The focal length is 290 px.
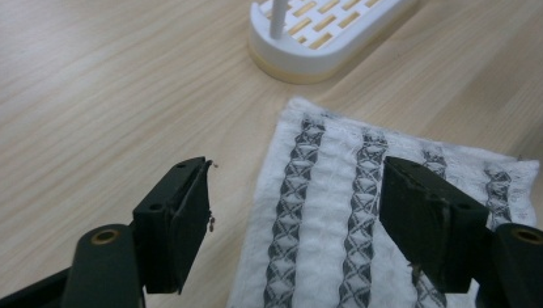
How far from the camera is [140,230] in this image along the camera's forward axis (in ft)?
0.220

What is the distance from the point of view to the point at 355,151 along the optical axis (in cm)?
16.4

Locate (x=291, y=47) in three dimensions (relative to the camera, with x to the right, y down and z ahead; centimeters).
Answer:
(1.1, -6.1, 16.5)

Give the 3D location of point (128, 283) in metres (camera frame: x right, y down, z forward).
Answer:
(-0.026, 0.024, 0.052)

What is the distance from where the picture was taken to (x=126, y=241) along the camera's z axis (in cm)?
6.3

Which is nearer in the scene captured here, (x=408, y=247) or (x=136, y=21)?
(x=408, y=247)

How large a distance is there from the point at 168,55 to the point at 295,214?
131mm

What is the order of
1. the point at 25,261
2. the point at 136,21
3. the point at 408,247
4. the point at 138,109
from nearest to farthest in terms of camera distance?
the point at 408,247, the point at 25,261, the point at 138,109, the point at 136,21

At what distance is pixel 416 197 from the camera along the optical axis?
0.078 m

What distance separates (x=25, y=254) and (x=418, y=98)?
9.18 inches

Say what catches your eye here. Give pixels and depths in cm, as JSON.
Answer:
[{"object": "rack", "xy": [329, 33], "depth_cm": 18.7}]

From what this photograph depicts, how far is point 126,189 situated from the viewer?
0.483 ft

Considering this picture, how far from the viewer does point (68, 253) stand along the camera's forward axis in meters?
0.132

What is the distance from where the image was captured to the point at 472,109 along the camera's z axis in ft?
0.608

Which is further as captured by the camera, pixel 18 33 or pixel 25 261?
pixel 18 33

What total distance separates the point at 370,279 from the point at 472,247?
3.09 inches

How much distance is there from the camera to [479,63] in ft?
0.669

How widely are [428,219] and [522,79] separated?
20.0 centimetres
